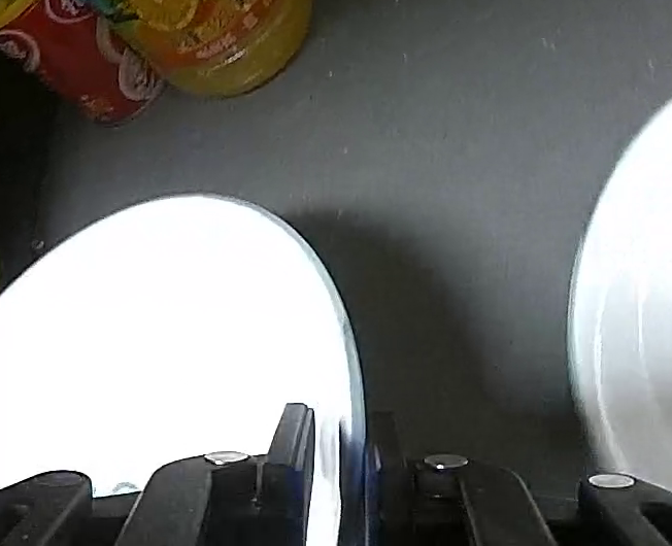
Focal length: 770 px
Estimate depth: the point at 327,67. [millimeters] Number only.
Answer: 321
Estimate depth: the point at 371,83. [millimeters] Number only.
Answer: 307
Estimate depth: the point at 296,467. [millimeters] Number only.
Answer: 109
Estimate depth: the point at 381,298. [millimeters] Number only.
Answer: 272
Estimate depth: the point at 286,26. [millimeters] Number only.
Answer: 316
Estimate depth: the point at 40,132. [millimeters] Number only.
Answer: 389
